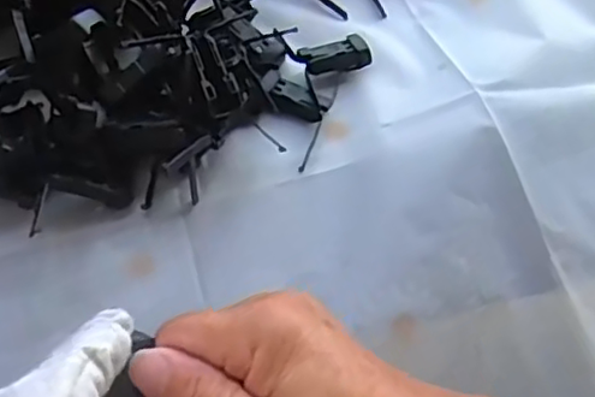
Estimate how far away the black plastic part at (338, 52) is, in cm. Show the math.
Edge pixels: (298, 61), (366, 42)
Physical size ≈ 4.5 cm
Size in the image = √((366 − 298)² + (61 − 42)²) = 71 px
Focal length ≈ 710 px
Depth = focal length × physical size ÷ size in the image = 710 × 4.5 ÷ 71 = 45.0 cm
